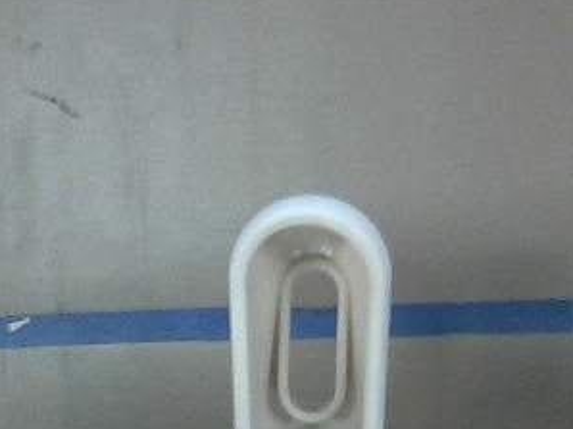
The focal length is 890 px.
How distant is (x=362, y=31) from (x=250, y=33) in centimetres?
3.2

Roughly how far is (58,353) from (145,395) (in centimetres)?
2.9

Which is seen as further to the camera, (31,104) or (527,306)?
(31,104)

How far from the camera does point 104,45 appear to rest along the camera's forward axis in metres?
0.269

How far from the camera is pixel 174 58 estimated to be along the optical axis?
0.874 feet

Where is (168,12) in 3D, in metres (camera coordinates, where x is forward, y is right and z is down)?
(0.268, -0.035, -0.059)

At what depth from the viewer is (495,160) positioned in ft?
0.828

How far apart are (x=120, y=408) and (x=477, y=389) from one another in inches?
4.11

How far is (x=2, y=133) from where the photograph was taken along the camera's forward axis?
271 millimetres

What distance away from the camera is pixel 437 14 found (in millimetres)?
258

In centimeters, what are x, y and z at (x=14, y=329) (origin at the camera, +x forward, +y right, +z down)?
(26.6, -8.2, 3.5)

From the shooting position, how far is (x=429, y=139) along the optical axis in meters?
0.255

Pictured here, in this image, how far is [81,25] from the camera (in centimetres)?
27.1

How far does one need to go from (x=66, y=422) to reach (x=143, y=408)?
24 mm

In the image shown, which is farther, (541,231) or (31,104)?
(31,104)

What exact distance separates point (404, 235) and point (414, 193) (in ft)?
0.040

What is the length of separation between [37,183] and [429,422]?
0.135 metres

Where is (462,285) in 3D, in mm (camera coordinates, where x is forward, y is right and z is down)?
(251, 50, 20)

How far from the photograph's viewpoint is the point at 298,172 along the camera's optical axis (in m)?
0.259

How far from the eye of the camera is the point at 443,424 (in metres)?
0.248
